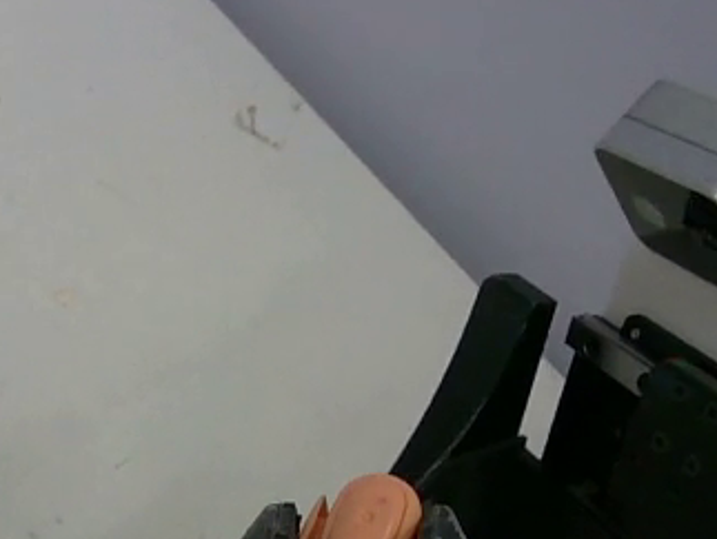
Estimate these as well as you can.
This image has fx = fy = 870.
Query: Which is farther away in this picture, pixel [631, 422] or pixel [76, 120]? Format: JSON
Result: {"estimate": "pixel [76, 120]"}
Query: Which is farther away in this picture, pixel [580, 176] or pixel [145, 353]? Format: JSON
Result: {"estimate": "pixel [580, 176]"}
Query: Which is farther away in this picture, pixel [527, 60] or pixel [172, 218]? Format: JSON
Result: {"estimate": "pixel [527, 60]"}
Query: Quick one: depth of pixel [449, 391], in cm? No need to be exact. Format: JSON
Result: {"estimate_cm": 23}
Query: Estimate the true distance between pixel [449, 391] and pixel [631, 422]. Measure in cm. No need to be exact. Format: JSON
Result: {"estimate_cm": 5}
